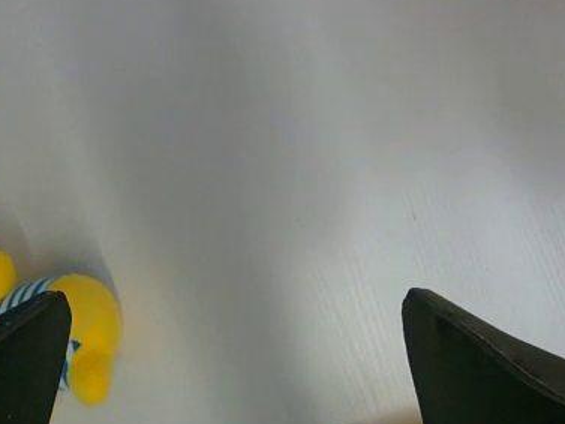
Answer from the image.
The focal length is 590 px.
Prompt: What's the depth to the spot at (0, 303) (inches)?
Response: About 15.5 inches.

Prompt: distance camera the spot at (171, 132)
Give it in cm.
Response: It's about 44.9 centimeters away.

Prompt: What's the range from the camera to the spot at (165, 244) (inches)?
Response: It's about 17.8 inches away.

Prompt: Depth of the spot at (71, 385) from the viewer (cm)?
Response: 39.5 centimeters from the camera.

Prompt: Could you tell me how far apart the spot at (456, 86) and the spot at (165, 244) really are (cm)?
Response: Just about 24.8 centimeters.

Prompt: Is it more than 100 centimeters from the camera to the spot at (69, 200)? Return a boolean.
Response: false

